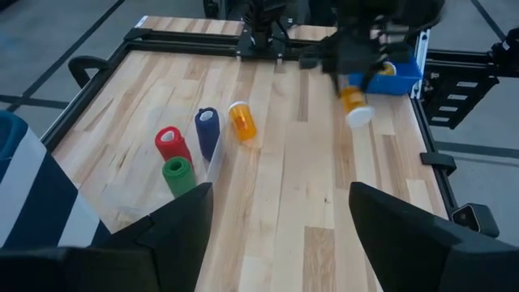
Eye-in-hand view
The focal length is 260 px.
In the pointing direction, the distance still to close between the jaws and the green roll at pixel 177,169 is 0.24 m.
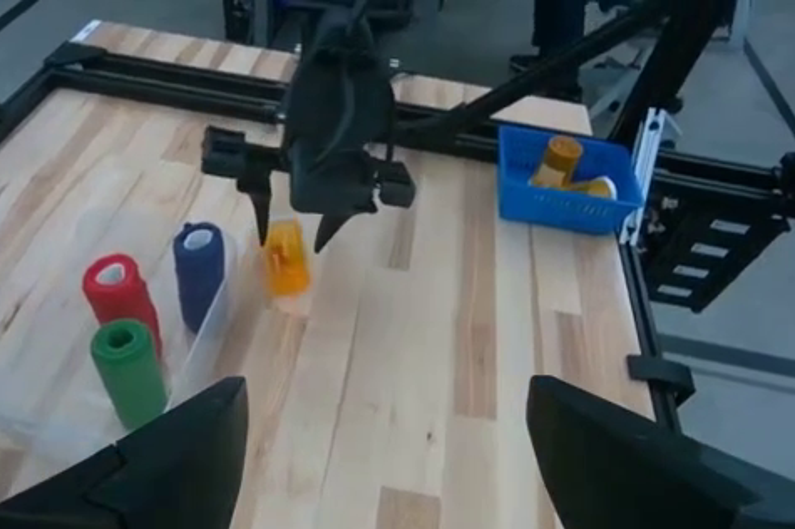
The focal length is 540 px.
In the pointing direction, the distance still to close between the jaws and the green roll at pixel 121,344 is 0.23 m.
